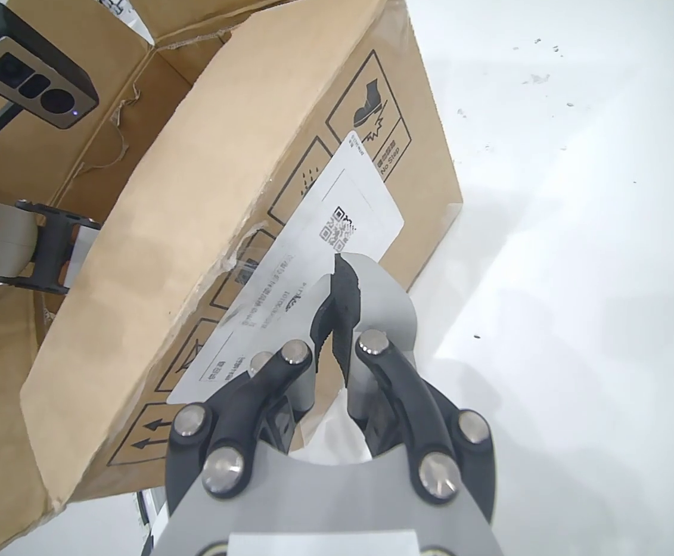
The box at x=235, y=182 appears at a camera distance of 10.2 cm.
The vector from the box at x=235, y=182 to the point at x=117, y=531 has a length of 43.0 cm.
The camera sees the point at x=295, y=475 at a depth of 5.7 cm.
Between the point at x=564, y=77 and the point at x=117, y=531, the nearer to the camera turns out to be the point at x=564, y=77.
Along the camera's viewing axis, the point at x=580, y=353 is 15.6 cm out.
